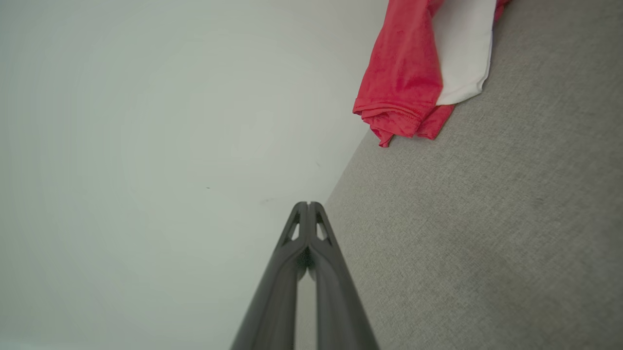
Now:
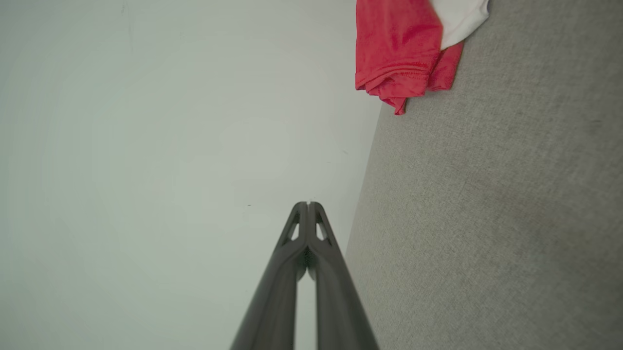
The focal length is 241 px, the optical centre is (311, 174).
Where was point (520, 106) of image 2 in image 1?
[486, 171]
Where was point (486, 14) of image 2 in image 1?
[480, 90]
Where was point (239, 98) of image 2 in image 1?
[235, 83]
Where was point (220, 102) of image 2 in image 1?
[215, 80]
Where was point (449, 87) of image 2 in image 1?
[434, 138]
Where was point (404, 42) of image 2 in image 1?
[407, 87]
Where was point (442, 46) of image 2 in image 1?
[437, 103]
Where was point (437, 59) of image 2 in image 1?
[431, 111]
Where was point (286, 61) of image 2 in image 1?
[292, 64]
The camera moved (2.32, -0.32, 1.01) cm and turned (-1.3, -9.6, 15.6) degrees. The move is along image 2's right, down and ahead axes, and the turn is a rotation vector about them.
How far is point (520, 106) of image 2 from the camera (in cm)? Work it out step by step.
Match in image 1: (486, 171)
Lens distortion: small
Without the rotation = (486, 171) rotated by (1.3, 9.6, -15.6) degrees = (547, 104)
Parallax in x = 547 - 520 = 27 px
Pixels from centre = 547 - 311 = 236 px
Depth = (focal length * move right - pixels from centre * move ahead) / parallax = (241 * 2.32 - 236 * 1.01) / 27 = (559.12 - 238.36) / 27 = 320.76 / 27 = 11.9 cm
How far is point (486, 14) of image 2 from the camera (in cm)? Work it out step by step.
Match in image 1: (480, 90)
Lens distortion: too large to triangulate
Depth by eye: about 14.1 cm
